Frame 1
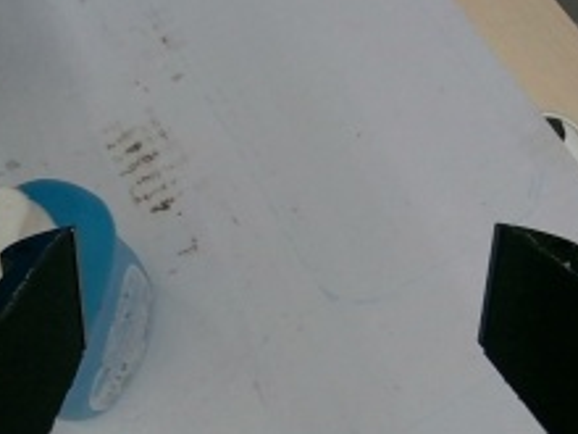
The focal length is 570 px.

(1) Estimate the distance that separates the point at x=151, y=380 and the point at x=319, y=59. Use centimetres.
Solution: ~24.7 cm.
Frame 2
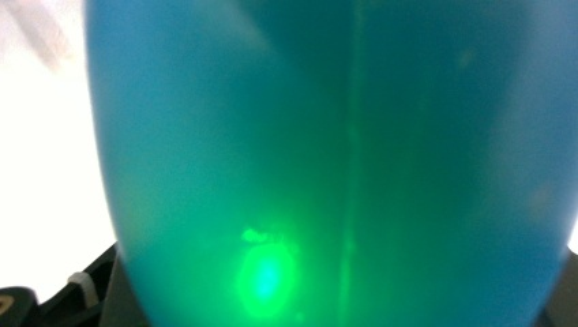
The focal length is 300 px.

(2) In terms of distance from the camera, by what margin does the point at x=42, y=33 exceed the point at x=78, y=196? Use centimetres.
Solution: ~5.8 cm.
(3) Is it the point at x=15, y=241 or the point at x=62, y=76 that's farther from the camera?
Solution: The point at x=62, y=76.
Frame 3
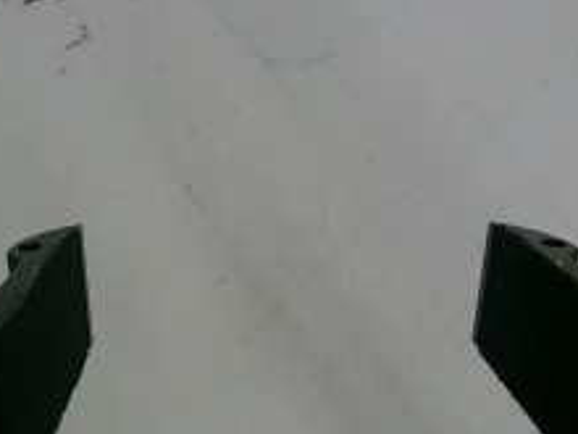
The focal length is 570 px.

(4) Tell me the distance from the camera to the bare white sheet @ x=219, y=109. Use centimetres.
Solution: ~26.6 cm.
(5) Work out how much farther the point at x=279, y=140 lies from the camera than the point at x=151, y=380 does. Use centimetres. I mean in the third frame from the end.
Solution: ~6.1 cm.
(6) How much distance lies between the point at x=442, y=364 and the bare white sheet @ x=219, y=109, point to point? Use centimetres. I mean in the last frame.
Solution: ~15.0 cm.
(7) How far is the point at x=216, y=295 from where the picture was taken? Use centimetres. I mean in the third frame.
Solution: ~25.0 cm.
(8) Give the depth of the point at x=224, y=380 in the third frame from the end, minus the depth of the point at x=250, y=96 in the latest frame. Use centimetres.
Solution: 6.6 cm.
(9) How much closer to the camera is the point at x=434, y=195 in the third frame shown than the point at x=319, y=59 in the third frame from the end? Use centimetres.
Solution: 14.9 cm.
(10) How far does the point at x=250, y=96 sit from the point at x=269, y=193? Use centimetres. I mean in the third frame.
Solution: ~4.7 cm.
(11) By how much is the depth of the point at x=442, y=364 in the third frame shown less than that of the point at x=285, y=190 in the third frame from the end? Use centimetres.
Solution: 12.8 cm.
